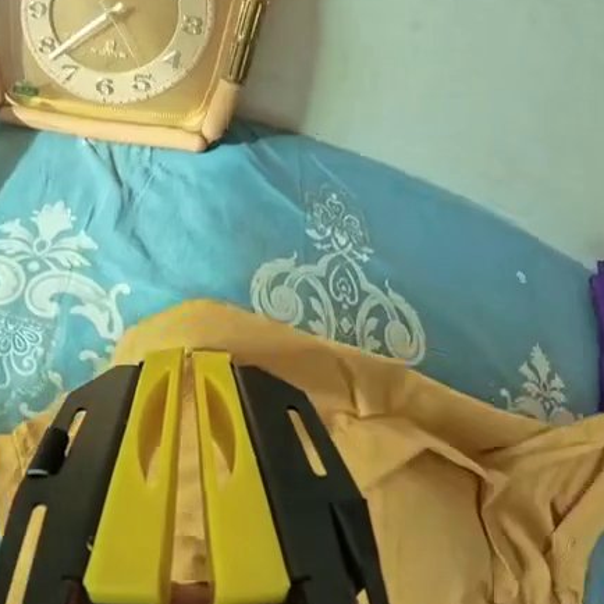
What's the z-distance of the spot at 123,92 from the camera? Roughly is fine. Tell me briefly.
Answer:
Its depth is about 468 mm.
Looking at this photo, what's the depth of the spot at 266,213? Roughly is fine. Tell me briefly.
Answer:
That's 511 mm.
Length of the straight line joining the spot at 508,162 and the spot at 160,195? Roughly is fine. Tell me briefly.
Answer:
594 mm
Measure the spot at 180,99 to the spot at 266,213, straight line. Roughly is fine. Tell me briefly.
Answer:
The distance is about 200 mm.
what depth is the spot at 508,162 at
Roughly is fine. Tell me briefly.
Answer:
Roughly 660 mm from the viewpoint.
Work out how far the spot at 24,99 is from the camera's viewpoint. Roughly is fine. Tell me briefly.
Answer:
Somewhere near 427 mm.
what is distance between the spot at 123,92 and the spot at 24,99
Roughly is fine. Tell me briefly.
Answer:
Around 147 mm, point to point.
